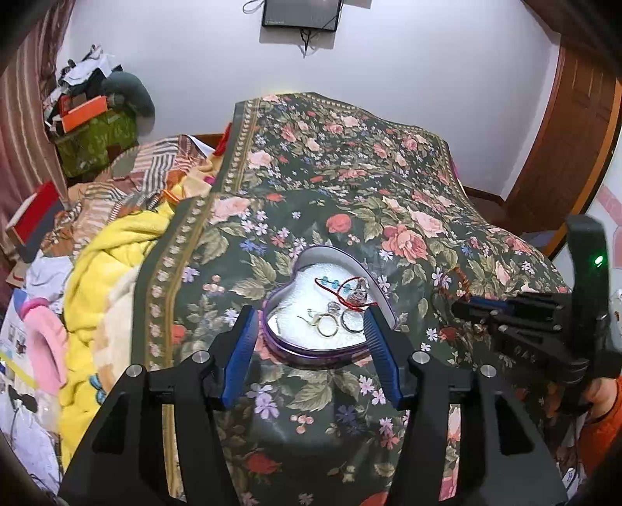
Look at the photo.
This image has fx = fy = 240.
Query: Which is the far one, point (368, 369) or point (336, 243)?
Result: point (336, 243)
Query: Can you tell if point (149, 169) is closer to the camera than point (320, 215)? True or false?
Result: false
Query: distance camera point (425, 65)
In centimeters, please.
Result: ~100.9 centimeters
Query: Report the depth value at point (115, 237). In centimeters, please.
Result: ~26.1 centimeters
